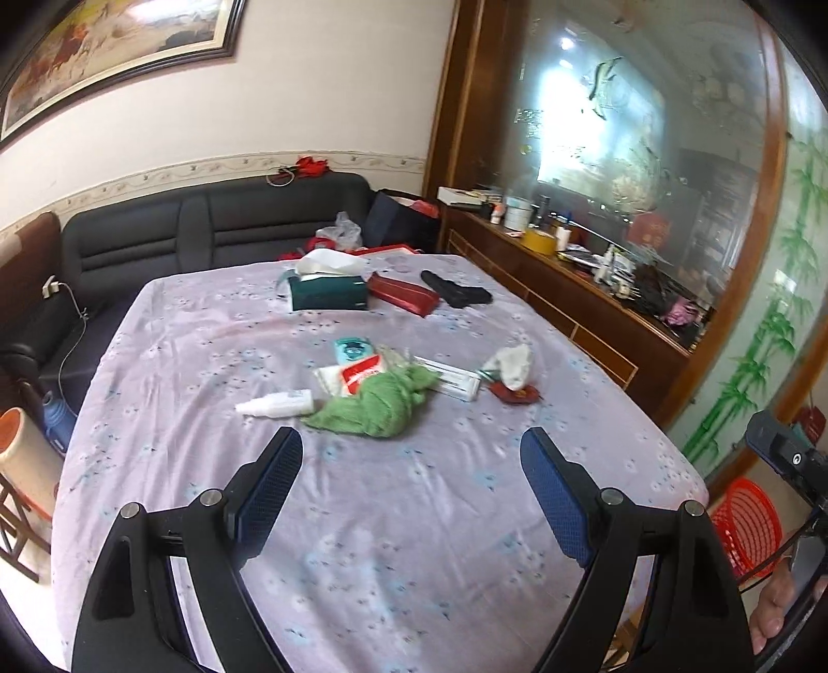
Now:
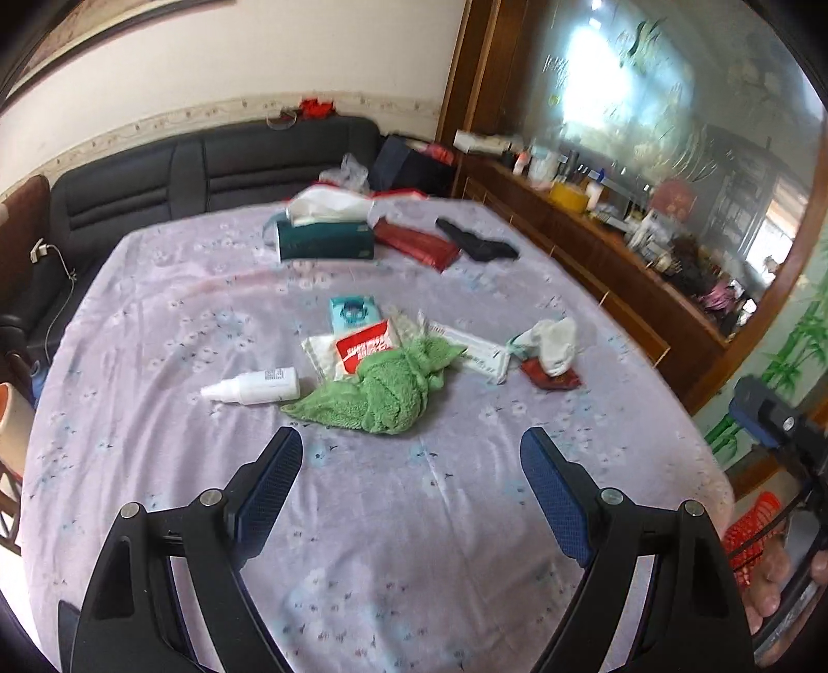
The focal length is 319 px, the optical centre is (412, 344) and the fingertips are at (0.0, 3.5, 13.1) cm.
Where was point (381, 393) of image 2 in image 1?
[376, 402]
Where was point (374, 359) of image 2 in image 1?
[370, 380]
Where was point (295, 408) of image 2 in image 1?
[311, 419]
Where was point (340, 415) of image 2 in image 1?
[345, 421]
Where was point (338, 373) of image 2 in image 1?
[343, 394]
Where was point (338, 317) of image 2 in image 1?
[341, 354]
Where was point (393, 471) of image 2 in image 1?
[386, 464]
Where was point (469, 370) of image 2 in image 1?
[446, 391]
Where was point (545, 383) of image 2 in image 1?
[509, 398]
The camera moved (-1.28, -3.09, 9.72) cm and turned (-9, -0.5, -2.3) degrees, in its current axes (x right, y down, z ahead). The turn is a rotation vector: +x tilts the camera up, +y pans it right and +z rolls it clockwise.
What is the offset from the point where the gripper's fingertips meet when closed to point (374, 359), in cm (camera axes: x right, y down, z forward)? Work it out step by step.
In image 1: (370, 380)
Lens distortion: small
Corrected for the turn = (370, 380) rotated by (9, 0.5, 2.3) degrees = (373, 328)
Shift in y = 328 - 359 = -31 px
Pixels from centre = 328 - 344 = -16 px
Depth = (focal length × move down - pixels from centre × move ahead) / shift = (319 × (-3.09) - (-16) × 9.72) / (-31) = (-985.71 - (-155.52)) / (-31) = -830.19 / (-31) = 26.8 cm
Right of the camera = (x - centre x) × depth / focal length = (374 - 412) × 26.8 / 319 = -3.2 cm
Down from the camera = (y - centre y) × depth / focal length = (359 - 344) × 26.8 / 319 = 1.3 cm
Offset = (right, down, depth) - fingertips = (-3.2, 1.3, 26.8) - (0.0, 3.5, 13.1) = (-3.2, -2.2, 13.7) cm
Between the fingers? no
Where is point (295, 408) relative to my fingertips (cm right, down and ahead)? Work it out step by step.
In image 1: (311, 419)
Lens distortion: small
Corrected for the turn = (311, 419) rotated by (9, 0.5, 2.3) degrees = (314, 364)
Shift in y = 364 - 408 = -44 px
Pixels from centre = 364 - 344 = 20 px
Depth = (focal length × move down - pixels from centre × move ahead) / shift = (319 × (-3.09) - 20 × 9.72) / (-44) = (-985.71 - 194.4) / (-44) = -1180.11 / (-44) = 26.8 cm
Right of the camera ≈ -10.5 cm
Down from the camera ≈ 5.7 cm
Offset = (right, down, depth) - fingertips = (-10.5, 5.7, 26.8) - (0.0, 3.5, 13.1) = (-10.5, 2.2, 13.7) cm
Between the fingers? no
